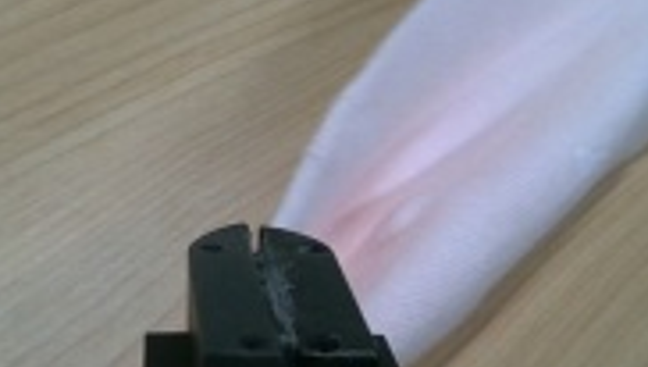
[request] the depth at pixel (55,322)?
[reply] 121 mm
[request] Tell me how far into the scene pixel (119,80) sits, measured from the camera.
[reply] 157 mm
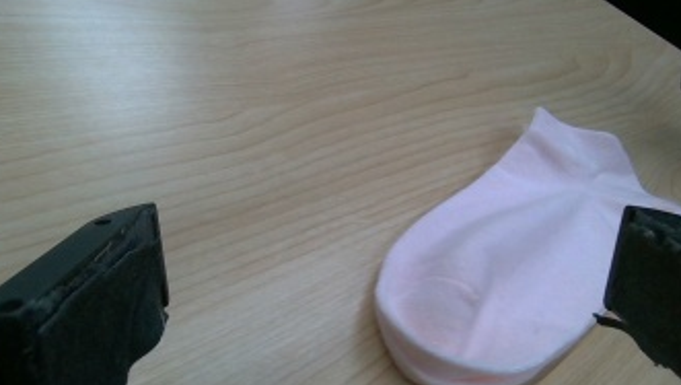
[request] the depth at pixel (540,328)?
[reply] 156 mm
[request] Tell me how far into the scene pixel (404,334) sits, measured from the camera.
[reply] 137 mm
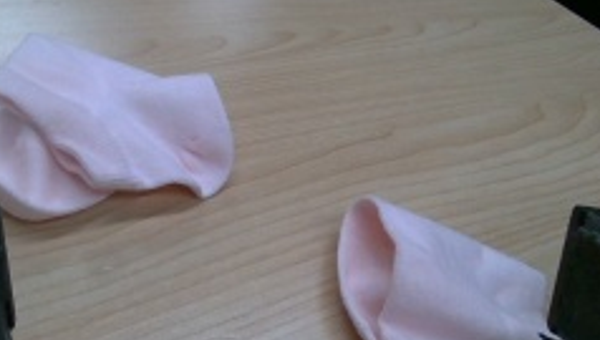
[request] the depth at pixel (260,260)?
[reply] 198 mm
[request] Tell me how far into the scene pixel (346,159) sits, measured from the camera.
[reply] 262 mm
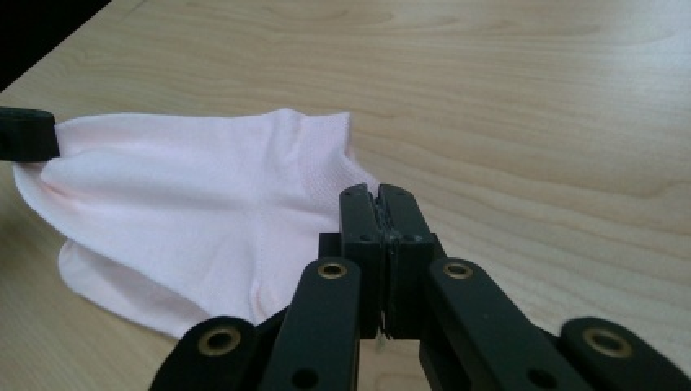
[request] the depth at pixel (79,228)?
[reply] 184 mm
[request] Tell me how far into the scene pixel (385,263) sits, measured from the camera.
[reply] 80 mm
